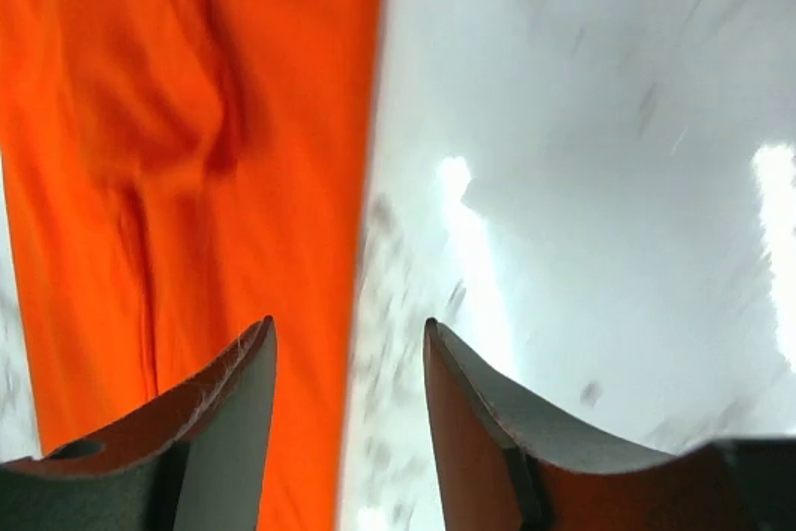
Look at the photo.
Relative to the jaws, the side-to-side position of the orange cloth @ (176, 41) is 6.4 cm to the left.
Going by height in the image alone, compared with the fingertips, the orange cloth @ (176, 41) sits higher.
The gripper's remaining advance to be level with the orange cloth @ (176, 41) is 12.1 cm.
